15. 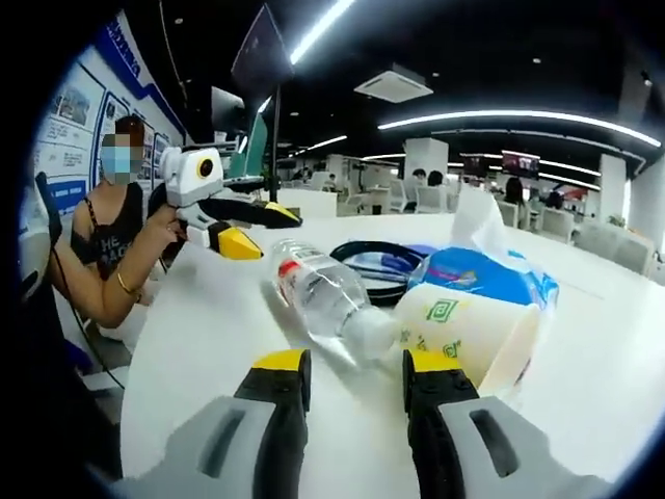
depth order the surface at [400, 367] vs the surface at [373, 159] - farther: surface at [373, 159]
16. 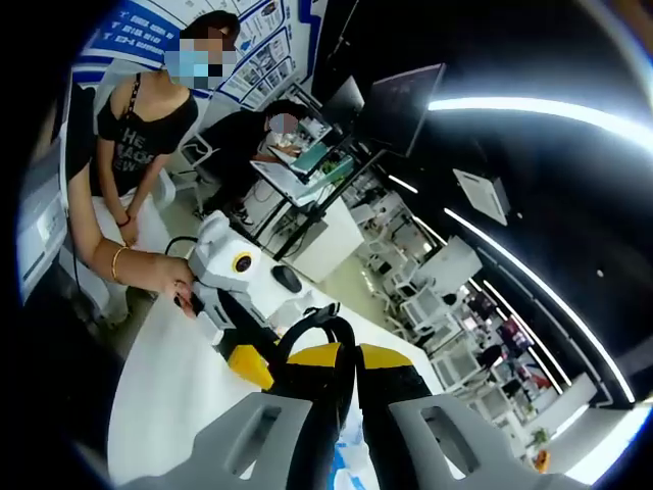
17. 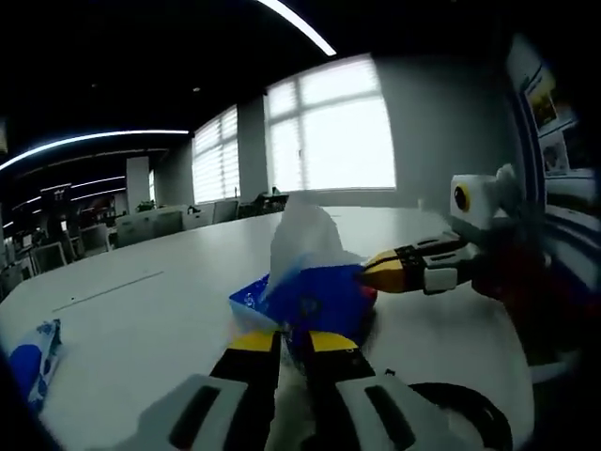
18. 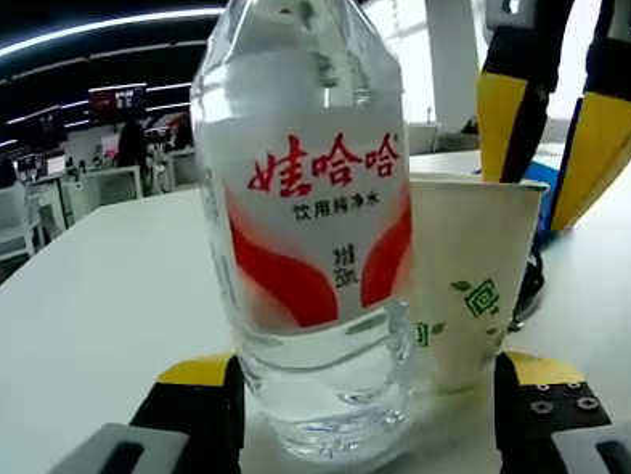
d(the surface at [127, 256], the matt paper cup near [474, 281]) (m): 0.397
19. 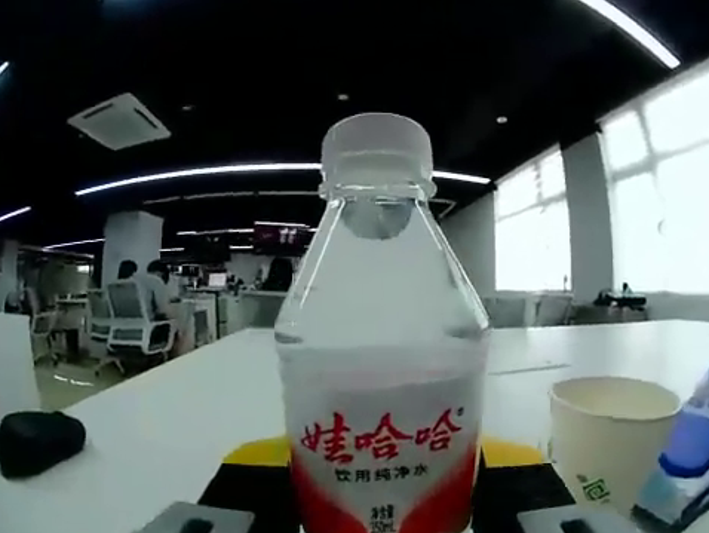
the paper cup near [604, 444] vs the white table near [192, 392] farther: white table
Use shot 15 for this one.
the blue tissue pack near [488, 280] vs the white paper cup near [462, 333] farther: blue tissue pack
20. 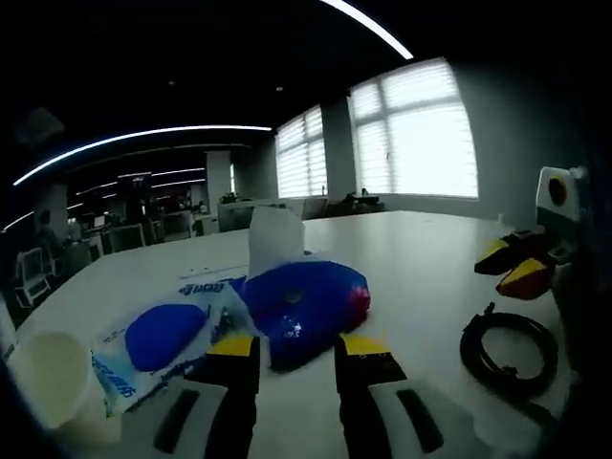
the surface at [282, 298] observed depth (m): 0.178
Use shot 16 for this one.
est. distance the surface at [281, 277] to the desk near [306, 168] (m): 1.049
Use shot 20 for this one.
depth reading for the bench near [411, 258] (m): 0.397
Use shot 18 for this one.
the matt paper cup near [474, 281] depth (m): 0.109
